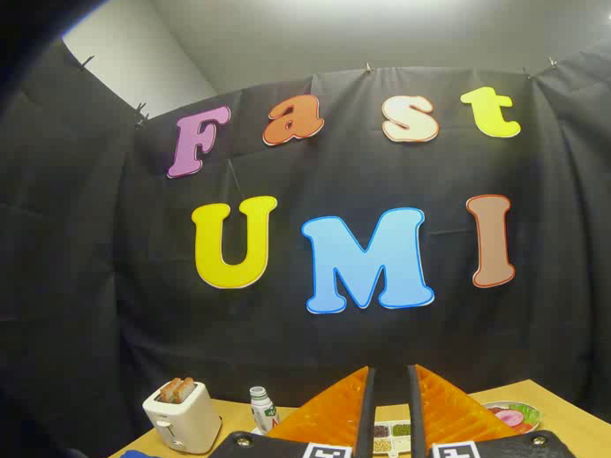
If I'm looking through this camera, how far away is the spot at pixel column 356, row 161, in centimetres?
91.8 cm

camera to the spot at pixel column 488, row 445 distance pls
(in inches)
1.9 in

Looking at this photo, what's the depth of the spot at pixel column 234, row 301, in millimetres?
916 mm

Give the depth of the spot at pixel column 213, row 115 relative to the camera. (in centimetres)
112.3 cm

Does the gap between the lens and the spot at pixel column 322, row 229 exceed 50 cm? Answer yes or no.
yes

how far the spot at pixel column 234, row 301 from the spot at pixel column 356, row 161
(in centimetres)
65.5 cm

